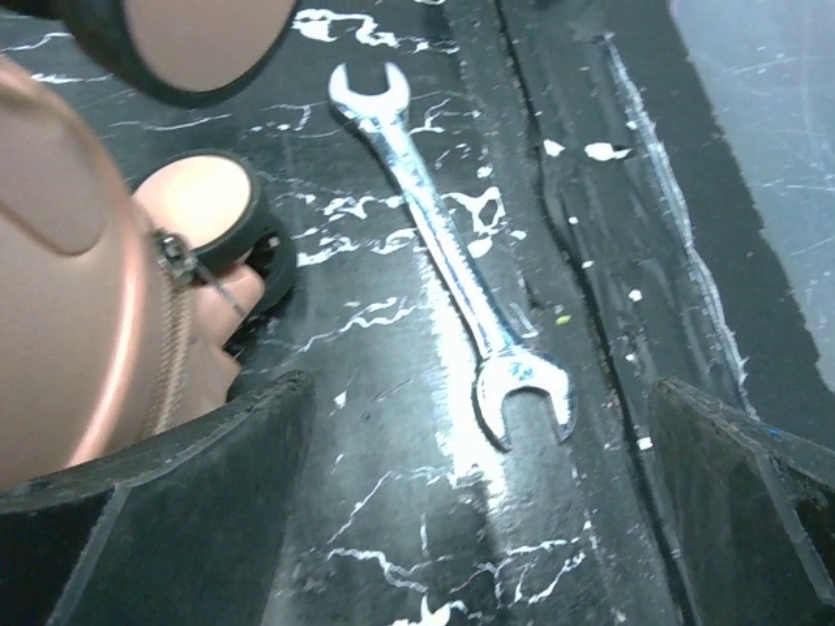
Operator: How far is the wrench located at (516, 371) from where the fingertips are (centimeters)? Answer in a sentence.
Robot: The wrench located at (516, 371) is located 11.5 centimeters from the end effector's fingertips.
